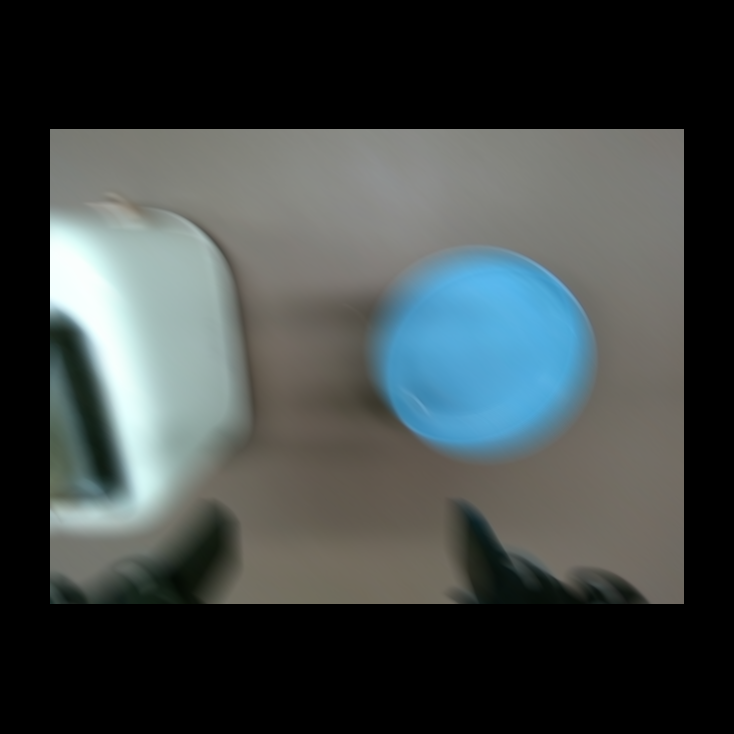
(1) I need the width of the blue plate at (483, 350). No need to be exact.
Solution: 20 cm
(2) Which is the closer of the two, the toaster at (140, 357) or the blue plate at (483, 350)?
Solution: the toaster
